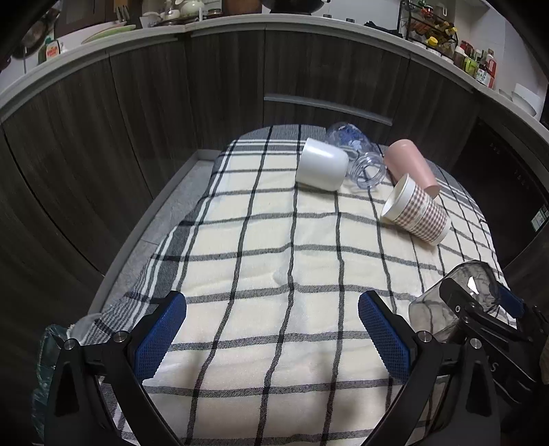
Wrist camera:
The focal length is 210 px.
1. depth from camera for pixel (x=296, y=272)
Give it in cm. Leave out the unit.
21.9
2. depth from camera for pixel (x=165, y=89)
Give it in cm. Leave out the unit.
66.1
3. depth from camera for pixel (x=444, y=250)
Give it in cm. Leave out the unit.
24.4
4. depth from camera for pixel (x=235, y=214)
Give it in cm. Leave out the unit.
26.7
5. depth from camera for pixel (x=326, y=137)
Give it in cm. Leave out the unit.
34.6
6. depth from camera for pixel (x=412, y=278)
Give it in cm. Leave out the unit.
21.6
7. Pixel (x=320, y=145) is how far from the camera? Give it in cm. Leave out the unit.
26.4
